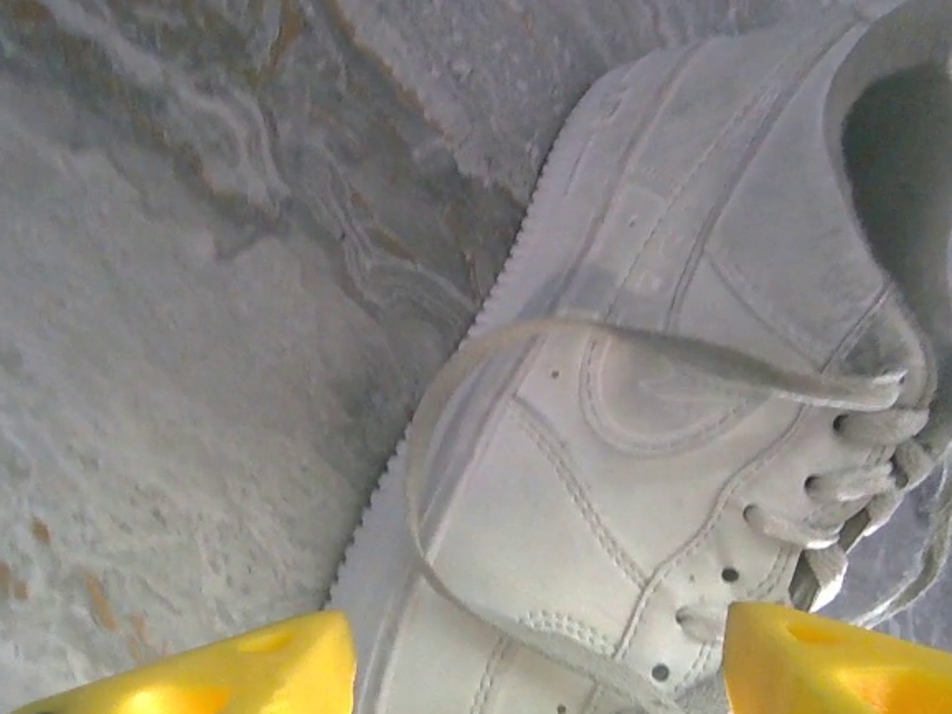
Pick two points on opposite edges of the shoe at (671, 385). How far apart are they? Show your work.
Real size ~ 12.3 cm
Edge pixels: (493, 295), (949, 526)
Apparent size = sqrt((949 - 493)**2 + (526 - 295)**2) = 511 px
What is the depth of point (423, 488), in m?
0.15
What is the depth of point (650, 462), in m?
0.14
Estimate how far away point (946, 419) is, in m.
0.13
